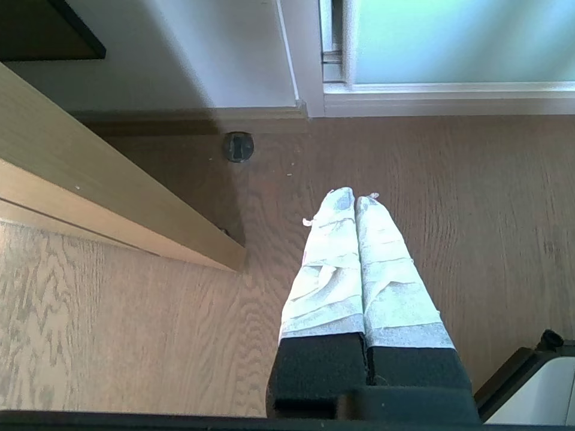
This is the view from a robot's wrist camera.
measured distance the round floor stop at (237,147) to pixel (218,321)	33.0 cm
distance between pixel (158,59) and pixel (253,353)	49.2 cm
the round floor stop at (237,147) depth estimate	77.2 cm
measured depth of pixel (158,59)	59.0 cm
est. distance pixel (488,316) to pixel (574,87)	43.4 cm
